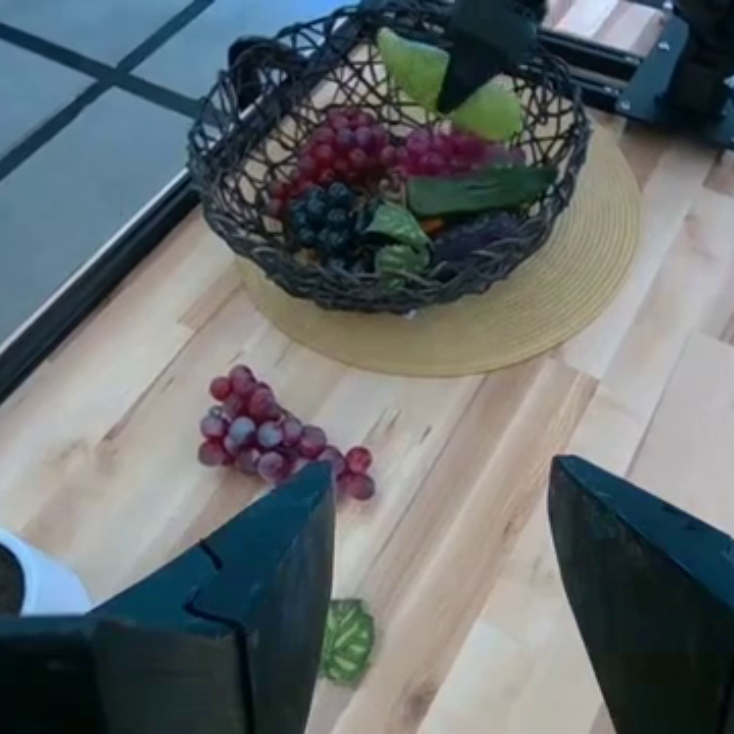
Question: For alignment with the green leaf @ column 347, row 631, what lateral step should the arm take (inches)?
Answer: Left 1.2 in.

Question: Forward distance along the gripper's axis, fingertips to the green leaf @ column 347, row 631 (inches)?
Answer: 9.3 in.

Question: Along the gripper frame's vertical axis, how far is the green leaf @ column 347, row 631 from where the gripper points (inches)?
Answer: Down 9.3 in.

